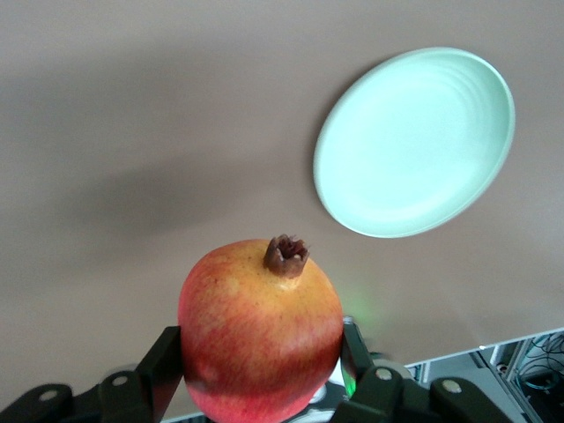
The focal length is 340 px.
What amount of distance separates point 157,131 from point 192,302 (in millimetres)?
255

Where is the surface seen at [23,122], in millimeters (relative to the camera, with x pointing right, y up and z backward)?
(-245, 86, -318)

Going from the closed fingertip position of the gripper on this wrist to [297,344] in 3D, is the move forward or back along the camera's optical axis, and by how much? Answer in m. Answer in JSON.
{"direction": "back", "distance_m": 0.041}

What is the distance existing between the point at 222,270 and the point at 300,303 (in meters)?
0.03

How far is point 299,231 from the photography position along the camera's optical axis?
1.447ft

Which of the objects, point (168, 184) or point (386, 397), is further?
point (168, 184)

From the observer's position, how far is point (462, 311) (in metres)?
0.60

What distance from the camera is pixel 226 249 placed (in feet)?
0.49

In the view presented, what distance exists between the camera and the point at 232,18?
0.966 feet

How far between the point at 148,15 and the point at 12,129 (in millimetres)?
172

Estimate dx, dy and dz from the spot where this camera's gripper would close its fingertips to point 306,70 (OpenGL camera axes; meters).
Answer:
(0.032, 0.197, -0.165)

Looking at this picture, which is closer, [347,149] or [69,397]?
[69,397]

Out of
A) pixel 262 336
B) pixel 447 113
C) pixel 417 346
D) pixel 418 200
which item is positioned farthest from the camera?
pixel 417 346

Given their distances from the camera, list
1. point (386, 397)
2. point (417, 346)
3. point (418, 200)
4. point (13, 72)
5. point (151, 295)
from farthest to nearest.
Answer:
point (417, 346) → point (151, 295) → point (418, 200) → point (13, 72) → point (386, 397)

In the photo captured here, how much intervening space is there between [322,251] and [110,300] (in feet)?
0.97

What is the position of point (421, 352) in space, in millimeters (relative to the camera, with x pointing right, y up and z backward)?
(267, -270, -656)

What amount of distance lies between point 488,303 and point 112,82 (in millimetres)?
654

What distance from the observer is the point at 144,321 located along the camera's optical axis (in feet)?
1.63

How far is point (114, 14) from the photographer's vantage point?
0.28 meters

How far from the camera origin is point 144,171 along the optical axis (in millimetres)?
364

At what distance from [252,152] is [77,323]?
358mm

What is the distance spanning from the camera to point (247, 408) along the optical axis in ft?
0.39

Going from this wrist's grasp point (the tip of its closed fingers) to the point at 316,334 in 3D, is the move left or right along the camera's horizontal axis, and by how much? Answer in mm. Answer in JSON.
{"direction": "right", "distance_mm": 23}

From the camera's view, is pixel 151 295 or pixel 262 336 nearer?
pixel 262 336

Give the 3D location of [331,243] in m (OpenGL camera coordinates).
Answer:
(0.064, -0.041, -0.461)

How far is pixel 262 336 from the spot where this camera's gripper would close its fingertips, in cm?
4.7

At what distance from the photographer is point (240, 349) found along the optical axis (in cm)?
11.9
